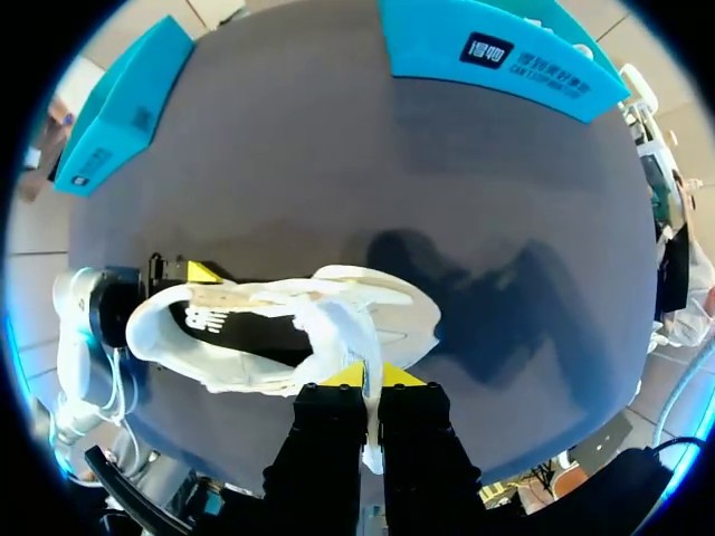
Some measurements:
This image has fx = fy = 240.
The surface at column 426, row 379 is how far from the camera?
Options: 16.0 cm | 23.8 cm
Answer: 23.8 cm
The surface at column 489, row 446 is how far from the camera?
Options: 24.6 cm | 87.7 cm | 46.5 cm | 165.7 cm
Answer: 24.6 cm
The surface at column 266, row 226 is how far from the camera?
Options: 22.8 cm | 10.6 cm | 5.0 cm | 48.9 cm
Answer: 22.8 cm
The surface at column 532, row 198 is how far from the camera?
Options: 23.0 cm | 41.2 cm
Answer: 23.0 cm
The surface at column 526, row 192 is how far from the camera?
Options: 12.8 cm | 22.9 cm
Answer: 22.9 cm
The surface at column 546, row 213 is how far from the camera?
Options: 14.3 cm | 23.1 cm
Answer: 23.1 cm
